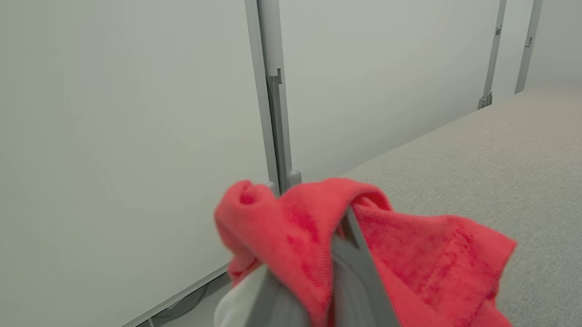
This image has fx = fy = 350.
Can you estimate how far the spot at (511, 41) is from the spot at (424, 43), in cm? ~54.0 cm.
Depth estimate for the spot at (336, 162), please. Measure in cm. ~97.9 cm.
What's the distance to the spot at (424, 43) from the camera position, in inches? ~40.8 in.
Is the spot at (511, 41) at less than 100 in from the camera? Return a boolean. True
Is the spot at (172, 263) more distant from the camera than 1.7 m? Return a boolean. False
